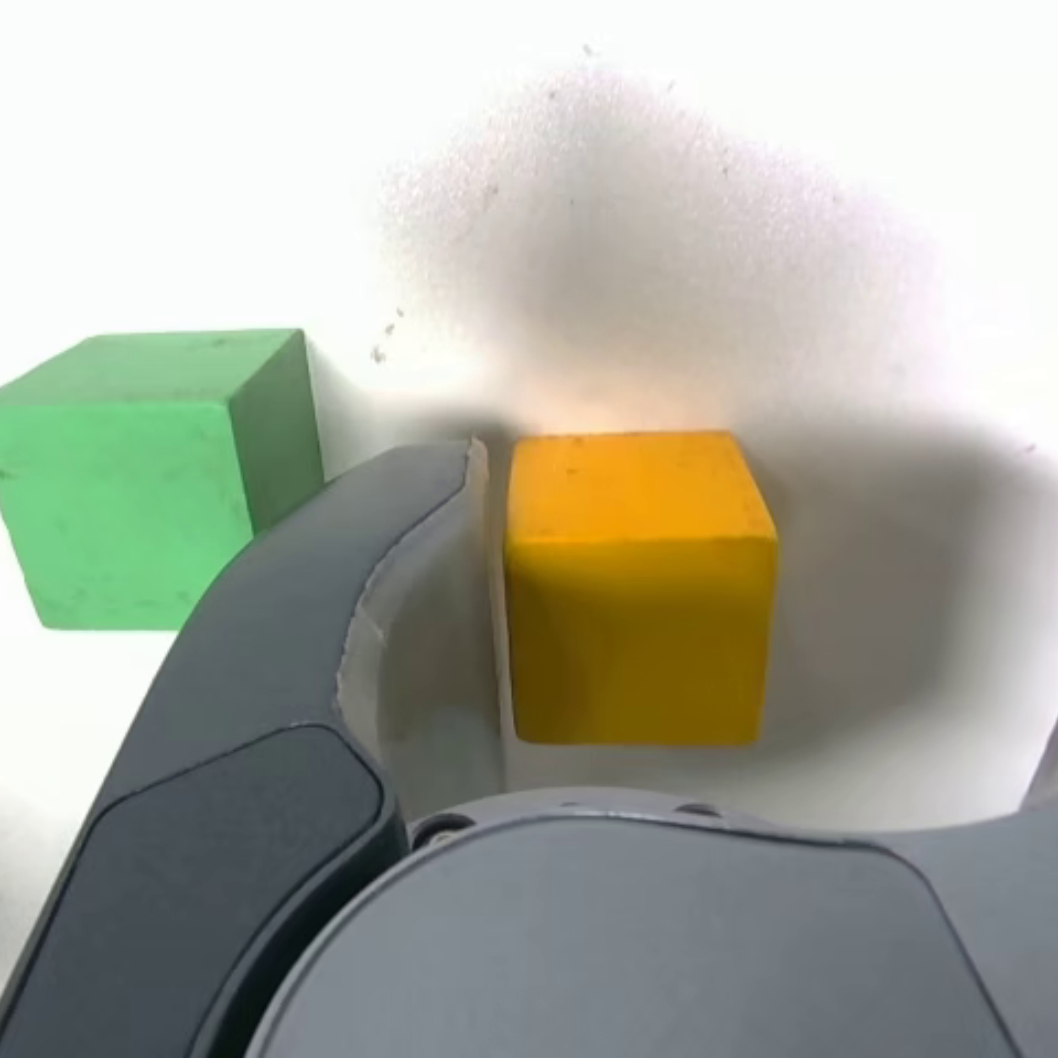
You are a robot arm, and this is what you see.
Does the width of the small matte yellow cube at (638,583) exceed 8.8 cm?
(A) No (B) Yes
A
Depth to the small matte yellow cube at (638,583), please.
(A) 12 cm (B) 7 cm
A
